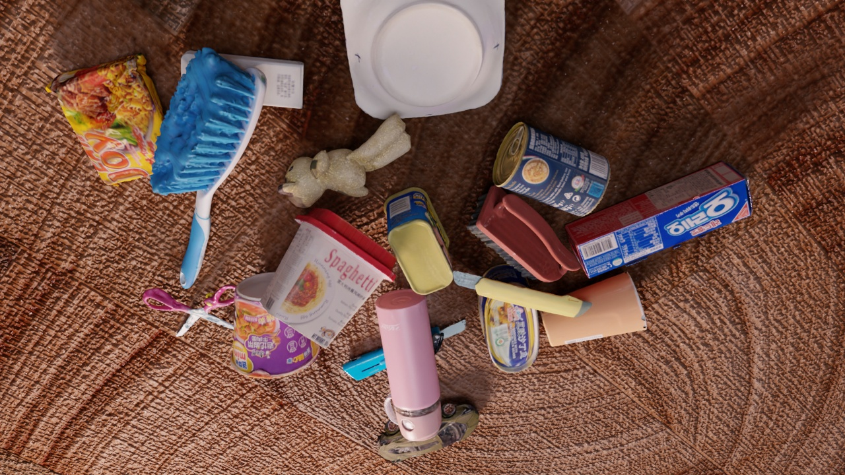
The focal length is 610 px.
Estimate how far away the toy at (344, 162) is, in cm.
67.2
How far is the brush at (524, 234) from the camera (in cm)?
72.4
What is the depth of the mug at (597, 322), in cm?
79.2
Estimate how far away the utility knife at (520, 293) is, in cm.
73.9
